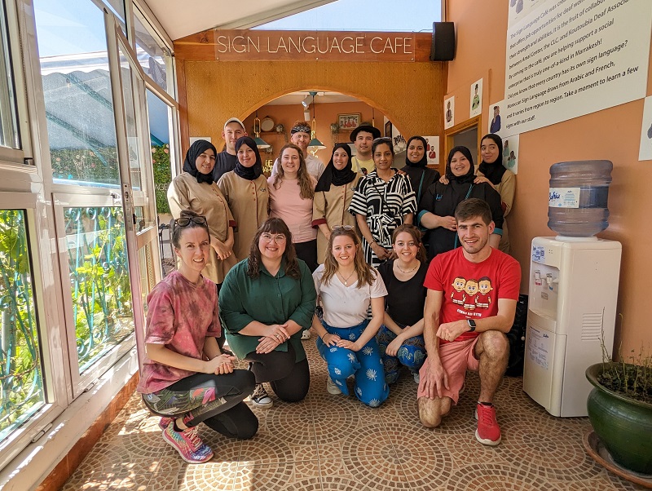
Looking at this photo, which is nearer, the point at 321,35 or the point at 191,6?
the point at 191,6

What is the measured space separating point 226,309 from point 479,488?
1.42 meters

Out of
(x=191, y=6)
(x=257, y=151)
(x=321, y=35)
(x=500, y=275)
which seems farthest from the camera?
(x=321, y=35)

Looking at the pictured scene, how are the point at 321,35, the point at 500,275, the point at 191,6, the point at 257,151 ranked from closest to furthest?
the point at 500,275 → the point at 257,151 → the point at 191,6 → the point at 321,35

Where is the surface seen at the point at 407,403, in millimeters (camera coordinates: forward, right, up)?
(2215, 462, -899)

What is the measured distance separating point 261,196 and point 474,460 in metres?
2.11

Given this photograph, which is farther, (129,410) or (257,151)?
(257,151)

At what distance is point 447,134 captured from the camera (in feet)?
15.2

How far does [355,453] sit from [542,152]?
2.38m

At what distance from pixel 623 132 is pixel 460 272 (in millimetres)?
1148

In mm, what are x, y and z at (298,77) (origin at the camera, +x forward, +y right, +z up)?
(4574, -321, 1972)

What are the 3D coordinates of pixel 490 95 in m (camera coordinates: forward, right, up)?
(3.57, 1.51, 1.37)

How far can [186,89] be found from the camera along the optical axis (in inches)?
175

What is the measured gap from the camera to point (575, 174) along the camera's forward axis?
7.34 feet

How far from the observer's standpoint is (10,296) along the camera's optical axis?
1.52 meters

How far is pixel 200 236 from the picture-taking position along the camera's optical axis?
1.77 metres

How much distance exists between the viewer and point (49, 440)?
1564 millimetres

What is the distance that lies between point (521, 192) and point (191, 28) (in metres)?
3.70

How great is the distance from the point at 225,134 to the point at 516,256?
2.58 metres

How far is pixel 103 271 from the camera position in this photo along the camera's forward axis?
93.8 inches

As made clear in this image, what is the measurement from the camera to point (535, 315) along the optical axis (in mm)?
2178

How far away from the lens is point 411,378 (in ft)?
8.27

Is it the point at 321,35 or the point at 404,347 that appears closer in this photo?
the point at 404,347
